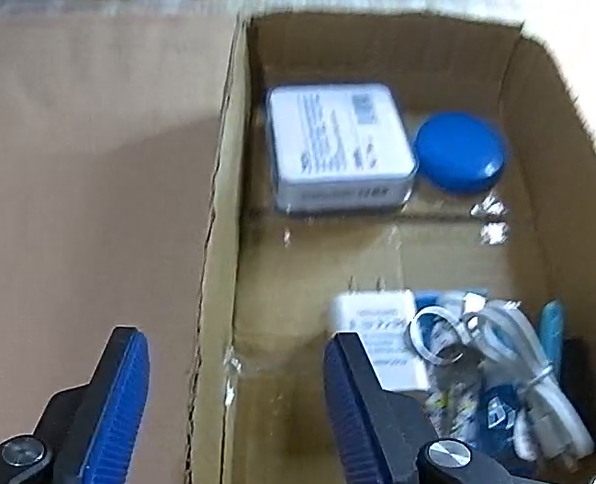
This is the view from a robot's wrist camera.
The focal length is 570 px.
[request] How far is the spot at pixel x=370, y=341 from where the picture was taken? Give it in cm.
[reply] 21.6 cm.
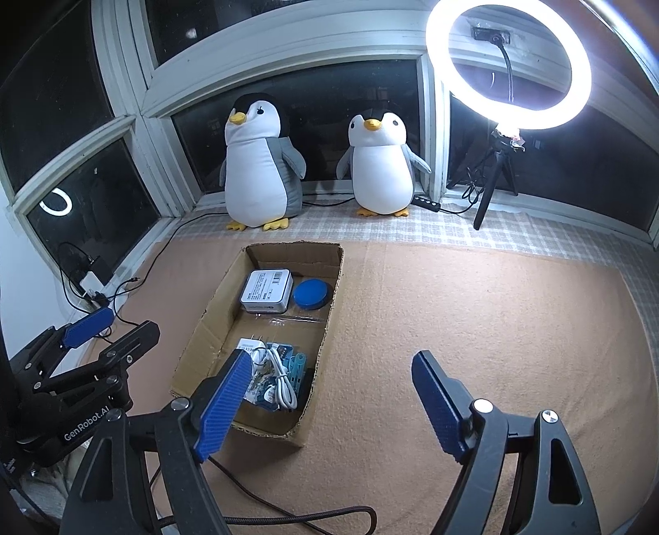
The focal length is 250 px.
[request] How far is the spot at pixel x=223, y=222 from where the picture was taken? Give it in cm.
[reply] 59.3 cm.
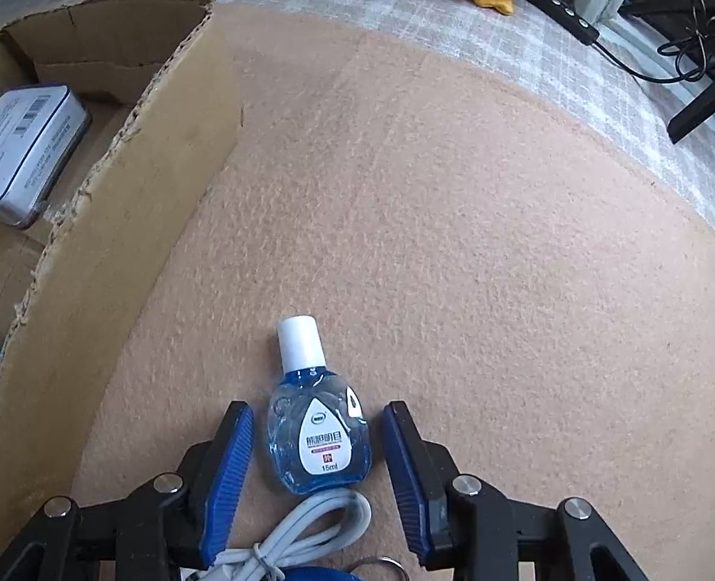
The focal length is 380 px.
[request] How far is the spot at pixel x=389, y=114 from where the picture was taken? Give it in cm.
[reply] 15.9 cm.
